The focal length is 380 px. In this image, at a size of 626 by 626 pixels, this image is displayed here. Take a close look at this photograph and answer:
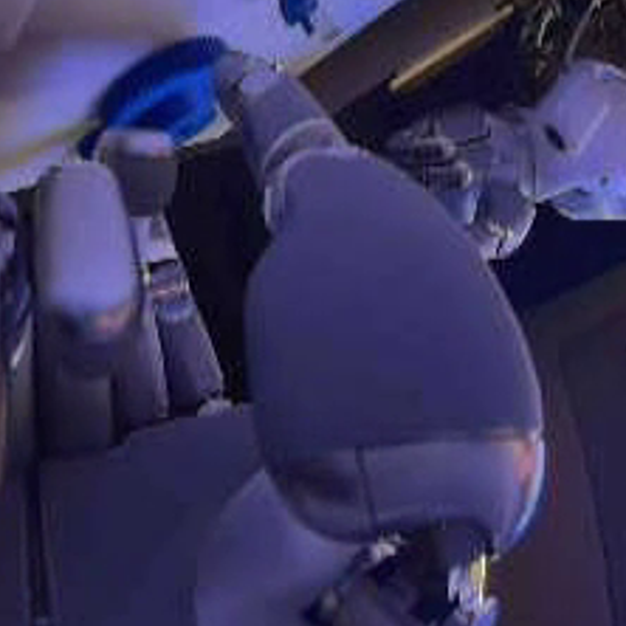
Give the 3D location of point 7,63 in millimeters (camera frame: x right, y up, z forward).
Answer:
(-79, 49, 68)

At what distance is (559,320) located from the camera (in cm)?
244.5

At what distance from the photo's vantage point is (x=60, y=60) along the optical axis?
8.2 centimetres

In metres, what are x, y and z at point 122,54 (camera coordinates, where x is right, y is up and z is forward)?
(-0.062, 0.067, 0.102)

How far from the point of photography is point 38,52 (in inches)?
2.86

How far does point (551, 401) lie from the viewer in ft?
6.689

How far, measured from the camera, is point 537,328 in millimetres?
2545

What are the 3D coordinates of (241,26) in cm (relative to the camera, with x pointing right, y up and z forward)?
(-2.7, 9.3, 13.5)

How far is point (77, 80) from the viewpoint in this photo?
0.098 metres

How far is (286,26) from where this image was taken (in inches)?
6.39

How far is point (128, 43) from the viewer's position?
0.322ft

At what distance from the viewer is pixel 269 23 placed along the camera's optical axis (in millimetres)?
147
